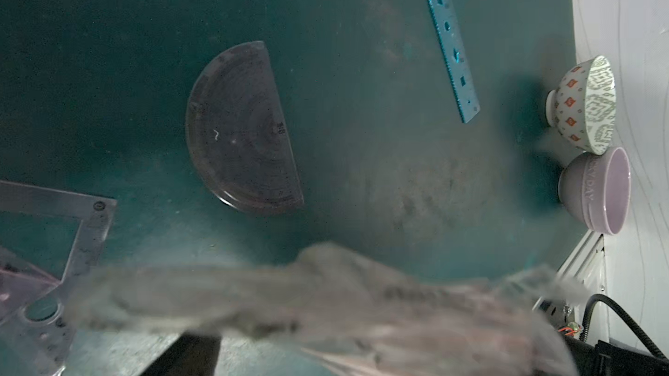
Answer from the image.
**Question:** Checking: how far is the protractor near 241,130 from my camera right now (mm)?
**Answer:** 180 millimetres

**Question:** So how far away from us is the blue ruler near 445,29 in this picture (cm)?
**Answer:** 28.9 centimetres

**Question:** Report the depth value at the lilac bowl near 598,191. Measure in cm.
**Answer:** 39.9 centimetres

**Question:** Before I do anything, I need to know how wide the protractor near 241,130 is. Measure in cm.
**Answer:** 5.6 centimetres

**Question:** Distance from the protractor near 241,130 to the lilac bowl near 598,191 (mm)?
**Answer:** 437 millimetres

